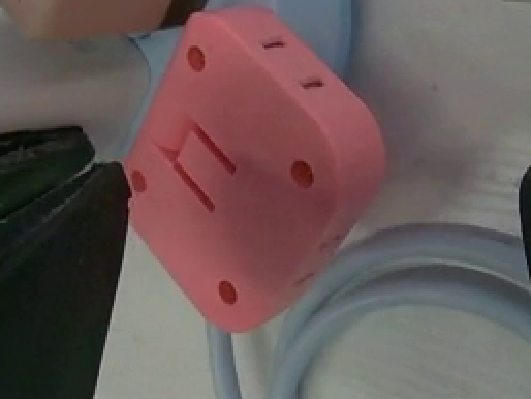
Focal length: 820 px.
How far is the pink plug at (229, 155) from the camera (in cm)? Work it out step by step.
Actual size ≈ 5.5 cm
Edge pixels: (161, 87), (332, 258)
Size in pixels = sqrt((332 - 161)^2 + (258 - 87)^2) = 242 px
Distance = focal length * actual size / size in pixels = 820 * 5.5 / 242 = 18.6 cm
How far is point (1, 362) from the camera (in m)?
0.093
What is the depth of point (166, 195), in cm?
19.2
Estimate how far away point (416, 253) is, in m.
0.212
